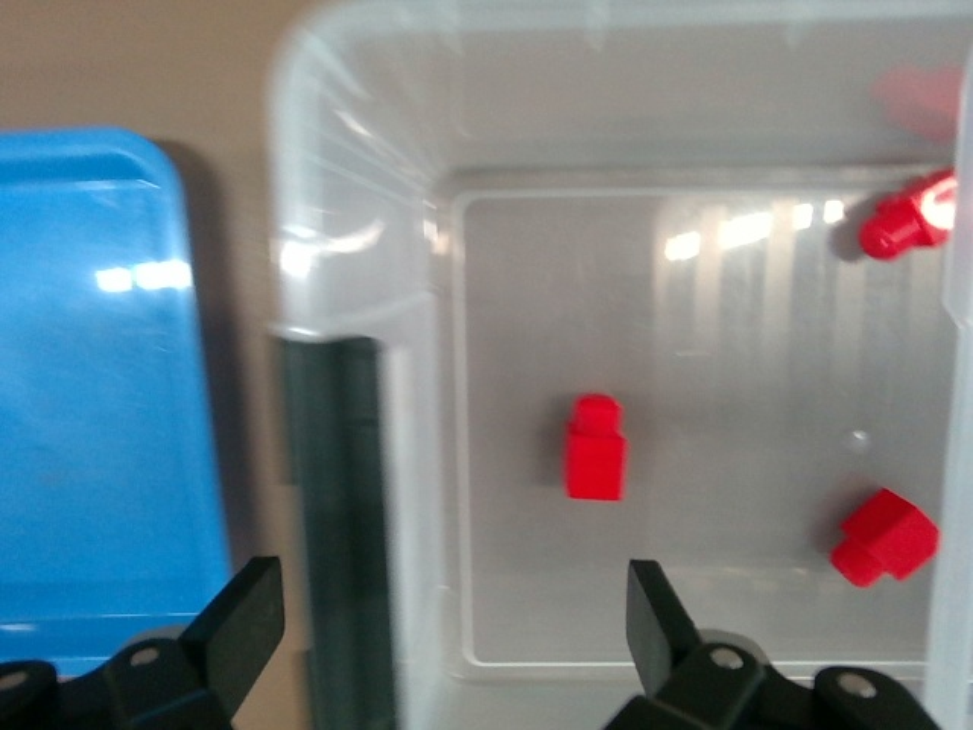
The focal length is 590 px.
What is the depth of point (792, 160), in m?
0.33
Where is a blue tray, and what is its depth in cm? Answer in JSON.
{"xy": [113, 539], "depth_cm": 39.0}
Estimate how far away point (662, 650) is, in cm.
11.7
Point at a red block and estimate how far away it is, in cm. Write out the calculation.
Location: (596, 441)
Endpoints: (595, 394), (595, 499)
Size in pixels = 499 - 394 = 105 px
Actual size ≈ 6.0 cm
Depth = focal length * actual size / size in pixels = 590 * 6.0 / 105 = 33.7 cm
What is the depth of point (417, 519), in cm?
37.1
